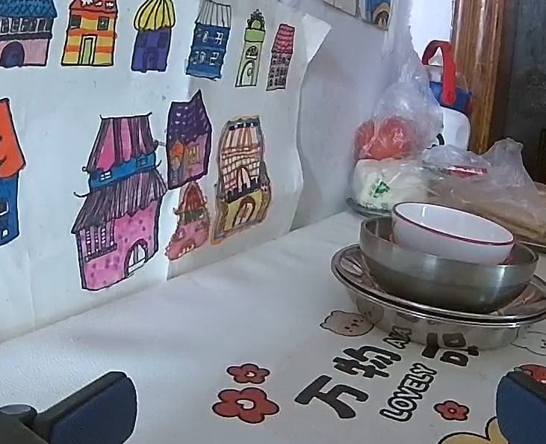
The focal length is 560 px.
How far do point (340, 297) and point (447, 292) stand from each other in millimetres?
102

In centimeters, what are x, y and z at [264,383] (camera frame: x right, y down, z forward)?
(-0.5, 8.7, 29.2)

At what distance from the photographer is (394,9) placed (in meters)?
0.750

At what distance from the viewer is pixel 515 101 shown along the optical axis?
0.977 metres

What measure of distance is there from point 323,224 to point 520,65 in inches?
24.06

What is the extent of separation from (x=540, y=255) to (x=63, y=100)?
1.714ft

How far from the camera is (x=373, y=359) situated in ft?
1.076

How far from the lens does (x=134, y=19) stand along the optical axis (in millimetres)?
337

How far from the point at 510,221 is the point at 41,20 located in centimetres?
53.8

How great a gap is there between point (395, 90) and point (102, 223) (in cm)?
49.3

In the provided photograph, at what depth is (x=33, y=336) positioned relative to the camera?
0.306 metres

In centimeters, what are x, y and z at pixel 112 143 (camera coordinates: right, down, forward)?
(-10.3, -5.0, 34.6)

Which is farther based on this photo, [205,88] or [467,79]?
[467,79]

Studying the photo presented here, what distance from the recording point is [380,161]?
68.2cm

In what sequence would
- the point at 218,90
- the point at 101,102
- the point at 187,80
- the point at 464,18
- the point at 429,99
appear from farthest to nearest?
the point at 464,18, the point at 429,99, the point at 218,90, the point at 187,80, the point at 101,102

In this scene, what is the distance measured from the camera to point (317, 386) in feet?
0.965

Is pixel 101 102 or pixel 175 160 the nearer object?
pixel 101 102

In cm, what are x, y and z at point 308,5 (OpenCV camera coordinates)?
(3.3, -21.8, 53.5)

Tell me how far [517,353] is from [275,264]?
0.707 feet

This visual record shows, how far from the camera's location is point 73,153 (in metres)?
0.320

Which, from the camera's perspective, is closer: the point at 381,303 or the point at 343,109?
the point at 381,303

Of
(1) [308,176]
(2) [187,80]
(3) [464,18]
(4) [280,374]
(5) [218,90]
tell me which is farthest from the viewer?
(3) [464,18]

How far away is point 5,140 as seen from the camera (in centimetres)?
27.6
